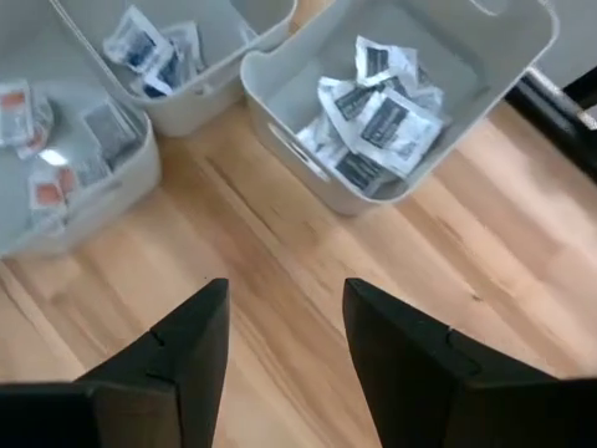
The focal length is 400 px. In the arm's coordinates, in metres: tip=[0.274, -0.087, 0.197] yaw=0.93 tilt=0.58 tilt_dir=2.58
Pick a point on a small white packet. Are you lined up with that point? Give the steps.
Small white packet: pixel (386, 61)
Spot straight below the gripper: (281, 304)
Error right in the image ~ 0.089 m
Error up in the image ~ 0.196 m
Image right, in the arm's axes = (cos(yaw), sin(yaw)) = (cos(0.93), sin(0.93)) = (0.598, 0.802)
Image up, in the arm's axes = (-sin(yaw), cos(yaw)) = (-0.802, 0.598)
Move = error right * image right + error up * image up = 0.089 * (0.598, 0.802) + 0.196 * (-0.802, 0.598) = (-0.104, 0.189) m
Target = tip + move = (0.274, -0.087) + (-0.104, 0.189) = (0.170, 0.102) m
Distance to move = sqrt((-0.104)**2 + 0.189**2) = 0.216 m
Lined up (within 0.02 m)? 0.216 >= 0.02, so no
